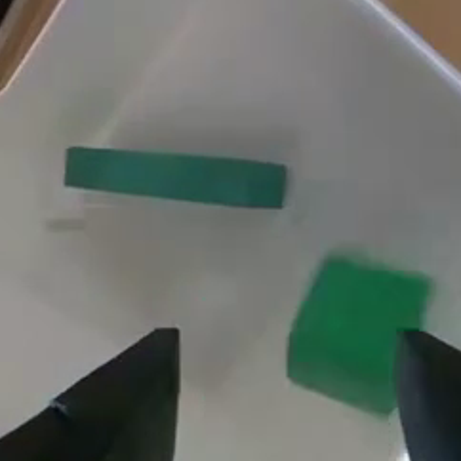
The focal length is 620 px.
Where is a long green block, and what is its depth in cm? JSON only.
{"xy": [176, 178], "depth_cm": 19.8}
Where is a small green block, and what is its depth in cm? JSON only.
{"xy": [357, 334], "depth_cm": 18.9}
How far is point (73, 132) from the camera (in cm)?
21.4
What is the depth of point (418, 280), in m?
0.18
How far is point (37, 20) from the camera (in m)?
0.19
